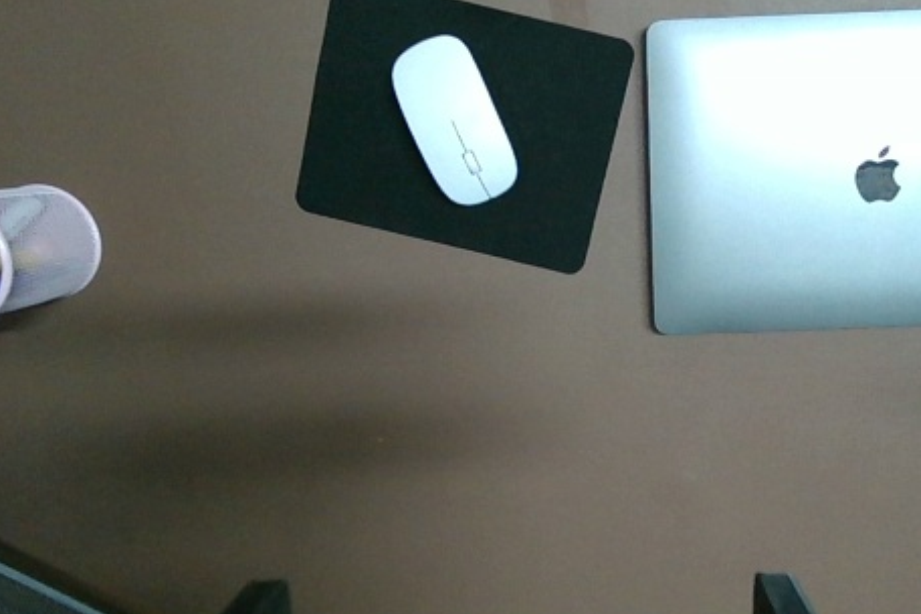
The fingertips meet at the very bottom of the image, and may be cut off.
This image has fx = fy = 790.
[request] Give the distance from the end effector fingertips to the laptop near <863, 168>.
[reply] 43.9 cm
